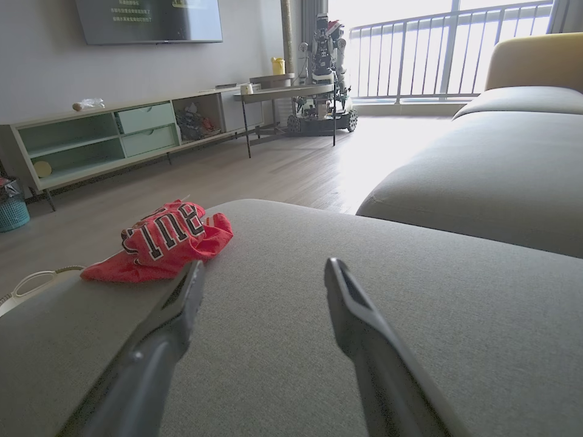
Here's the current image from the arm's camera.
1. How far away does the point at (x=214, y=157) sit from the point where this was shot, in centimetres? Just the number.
227.3
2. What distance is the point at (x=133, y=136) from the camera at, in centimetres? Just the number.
172.9
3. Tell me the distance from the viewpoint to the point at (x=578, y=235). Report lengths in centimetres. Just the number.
45.9
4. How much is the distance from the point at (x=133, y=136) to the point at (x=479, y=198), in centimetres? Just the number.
180.6
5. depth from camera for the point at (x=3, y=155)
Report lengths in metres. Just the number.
1.477
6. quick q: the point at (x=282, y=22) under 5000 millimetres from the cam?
yes
